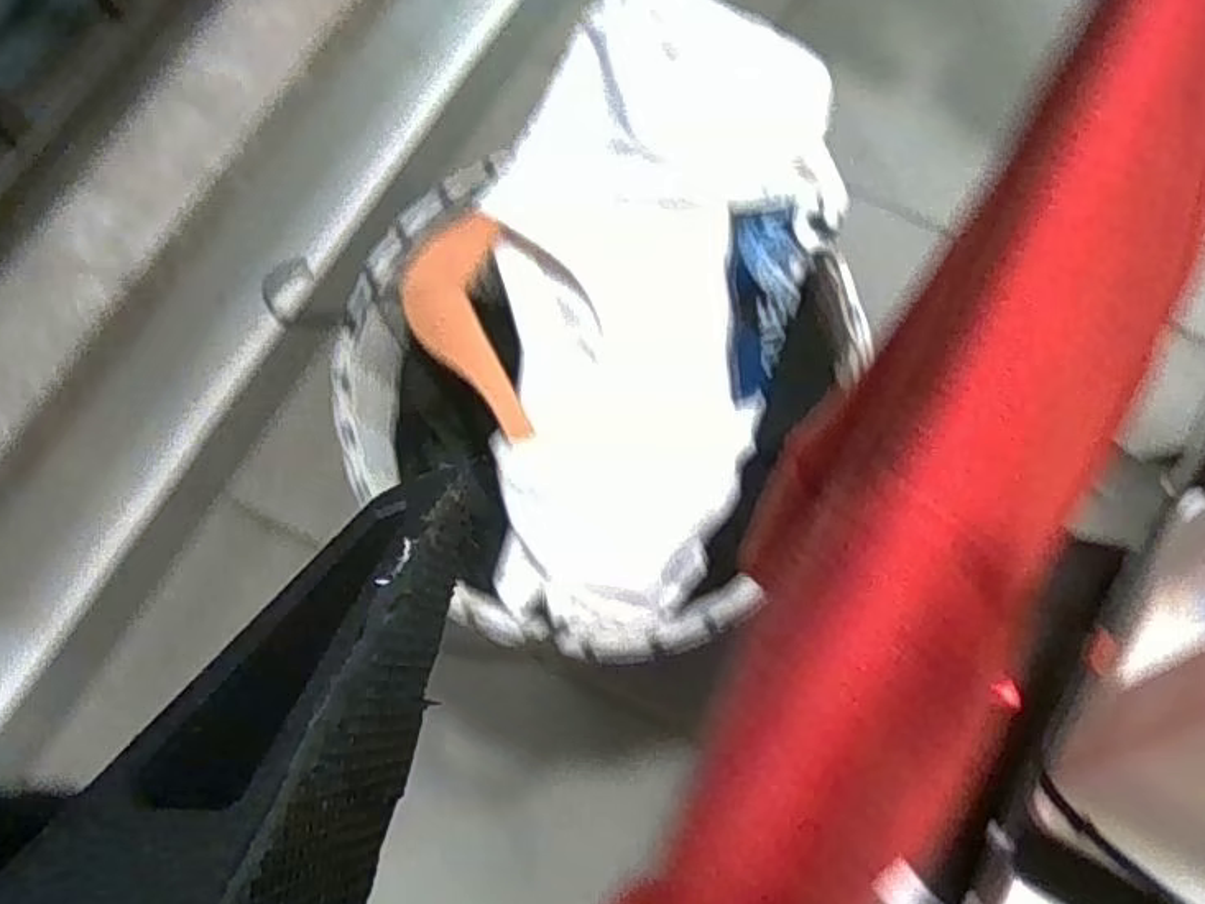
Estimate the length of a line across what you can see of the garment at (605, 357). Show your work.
Real span ≈ 43.2 cm
Opposite edges: (513, 611), (732, 10)
Apparent span = sqrt((732 - 513)^2 + (611 - 10)^2) = 640 px
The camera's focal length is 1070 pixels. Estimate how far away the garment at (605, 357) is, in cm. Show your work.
Depth = focal length * real span / apparent span = 1070 * 43.2 / 640 = 72.2 cm
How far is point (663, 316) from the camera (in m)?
0.739
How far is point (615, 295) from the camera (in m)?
0.737
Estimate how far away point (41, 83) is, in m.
0.816
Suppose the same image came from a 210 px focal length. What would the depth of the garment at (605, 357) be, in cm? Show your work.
Depth = focal length * real span / apparent span = 210 * 43.2 / 640 = 14.2 cm
